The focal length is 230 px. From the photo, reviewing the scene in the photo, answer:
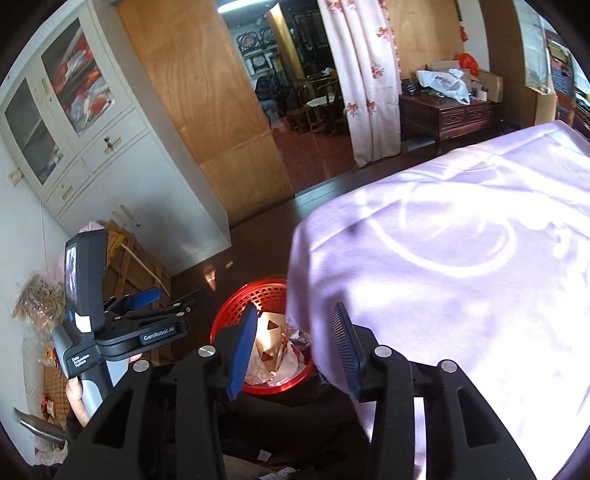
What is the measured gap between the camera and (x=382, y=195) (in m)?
0.197

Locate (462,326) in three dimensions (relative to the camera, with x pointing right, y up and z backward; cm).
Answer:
(10.8, -4.9, -11.2)

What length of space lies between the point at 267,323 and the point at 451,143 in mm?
1962

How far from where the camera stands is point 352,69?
1137 mm

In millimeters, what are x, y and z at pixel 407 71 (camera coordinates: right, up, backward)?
(863, 1389, -1185)

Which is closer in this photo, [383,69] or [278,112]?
[383,69]

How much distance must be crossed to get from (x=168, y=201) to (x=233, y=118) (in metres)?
0.645

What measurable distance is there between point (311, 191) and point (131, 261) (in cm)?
125.8

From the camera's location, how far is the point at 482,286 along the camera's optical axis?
0.124 meters

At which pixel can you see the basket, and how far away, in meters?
(236, 307), 0.420 meters

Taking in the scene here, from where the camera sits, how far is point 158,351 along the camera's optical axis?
0.864 meters

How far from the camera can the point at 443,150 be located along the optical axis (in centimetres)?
135.3

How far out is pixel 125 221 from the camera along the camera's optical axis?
957mm

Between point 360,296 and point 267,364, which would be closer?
point 360,296

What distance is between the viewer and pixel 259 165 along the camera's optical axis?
4.809 feet

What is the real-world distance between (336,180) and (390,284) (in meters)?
1.596

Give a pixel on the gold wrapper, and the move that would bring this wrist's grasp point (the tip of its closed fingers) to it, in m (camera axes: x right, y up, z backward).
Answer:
[269,340], offset (-0.051, -0.130, -0.271)

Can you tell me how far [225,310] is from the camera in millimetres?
401

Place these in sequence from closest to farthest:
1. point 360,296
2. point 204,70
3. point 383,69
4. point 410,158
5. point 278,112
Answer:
point 360,296 < point 204,70 < point 383,69 < point 410,158 < point 278,112
